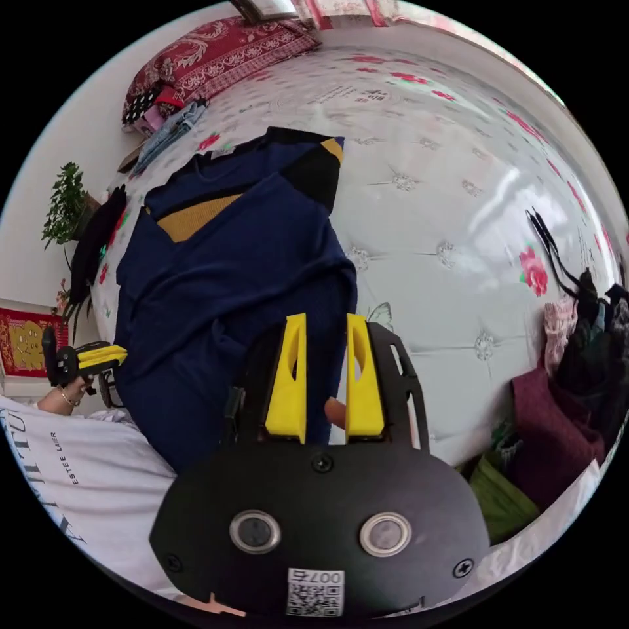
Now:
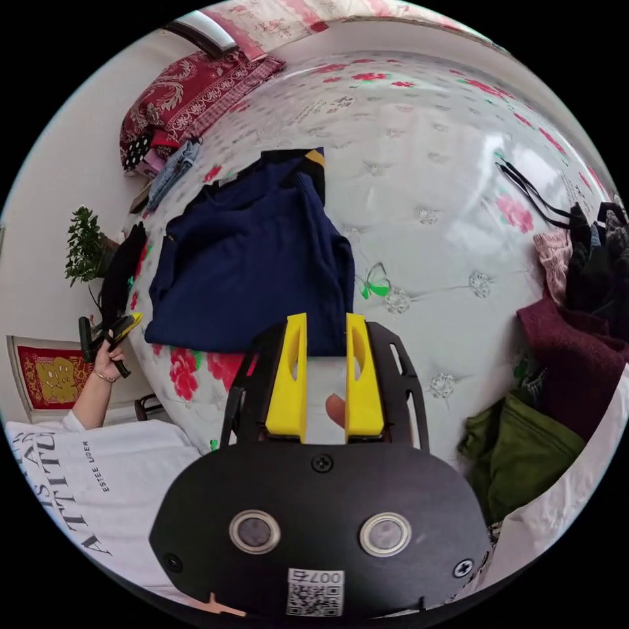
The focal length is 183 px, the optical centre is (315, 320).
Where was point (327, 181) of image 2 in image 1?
[341, 181]
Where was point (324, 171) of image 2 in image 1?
[340, 167]
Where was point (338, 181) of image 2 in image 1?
[354, 183]
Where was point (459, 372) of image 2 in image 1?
[442, 431]
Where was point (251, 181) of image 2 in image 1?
[248, 160]
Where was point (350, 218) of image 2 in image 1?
[362, 236]
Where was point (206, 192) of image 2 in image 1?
[195, 163]
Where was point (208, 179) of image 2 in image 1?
[202, 148]
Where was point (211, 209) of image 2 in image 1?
[197, 184]
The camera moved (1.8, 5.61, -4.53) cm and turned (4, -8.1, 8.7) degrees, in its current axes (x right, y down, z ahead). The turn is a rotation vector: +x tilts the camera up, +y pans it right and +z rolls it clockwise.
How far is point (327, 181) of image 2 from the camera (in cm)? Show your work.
Match in image 1: (341, 181)
Lens distortion: too large to triangulate
Depth ~ 28.1 cm
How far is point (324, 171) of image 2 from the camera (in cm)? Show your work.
Match in image 1: (340, 167)
Lens distortion: too large to triangulate
Depth ~ 28.6 cm
